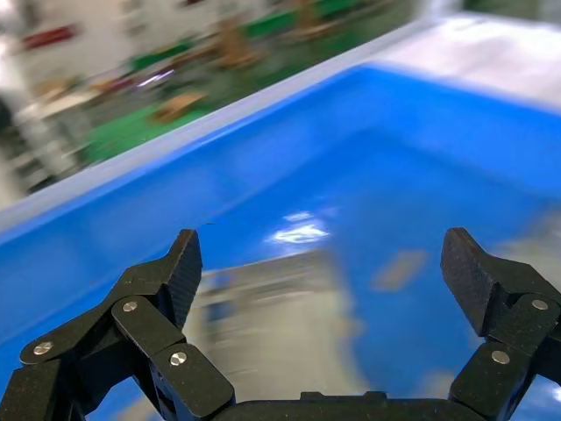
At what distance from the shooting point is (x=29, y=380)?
0.281ft

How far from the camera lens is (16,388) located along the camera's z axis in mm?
84

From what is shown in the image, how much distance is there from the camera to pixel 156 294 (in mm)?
116

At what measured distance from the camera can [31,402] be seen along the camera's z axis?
0.080 m
